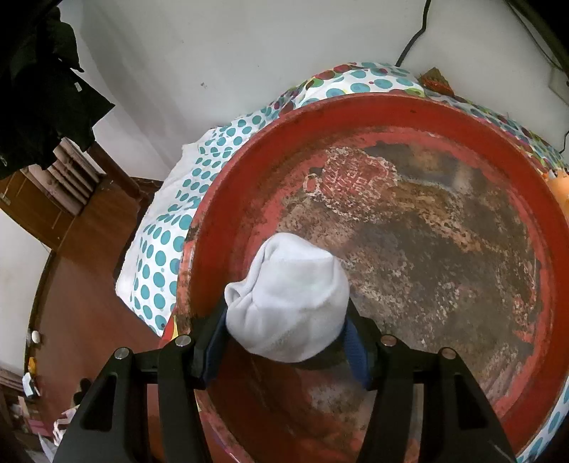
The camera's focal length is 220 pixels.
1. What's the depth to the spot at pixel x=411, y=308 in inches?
About 4.4 inches from the camera.
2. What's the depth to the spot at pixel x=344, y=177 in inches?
About 6.6 inches from the camera.
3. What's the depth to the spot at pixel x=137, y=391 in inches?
About 2.0 inches from the camera.
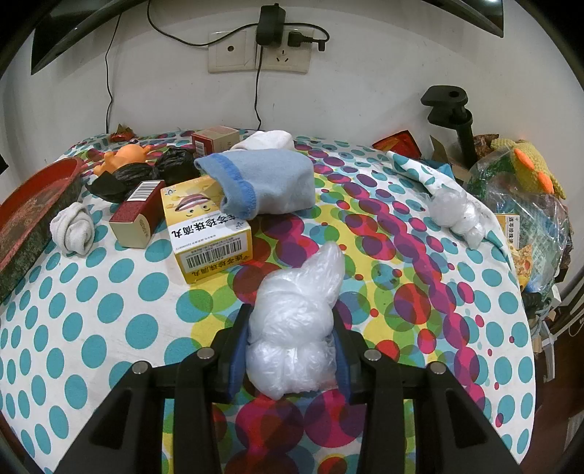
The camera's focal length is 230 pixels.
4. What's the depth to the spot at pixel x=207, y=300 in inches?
About 5.2 inches from the camera.
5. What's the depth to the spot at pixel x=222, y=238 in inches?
About 5.1 inches from the camera.
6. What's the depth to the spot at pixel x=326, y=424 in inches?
About 3.4 inches from the camera.
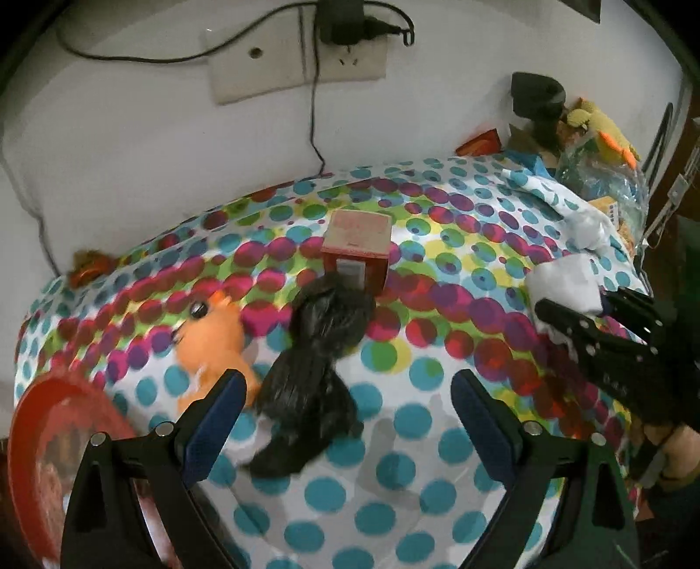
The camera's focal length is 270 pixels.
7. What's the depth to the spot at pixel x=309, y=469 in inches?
About 5.4 inches from the camera.
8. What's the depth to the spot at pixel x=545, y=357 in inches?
About 6.7 inches from the camera.
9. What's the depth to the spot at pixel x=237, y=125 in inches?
About 8.1 inches from the camera.
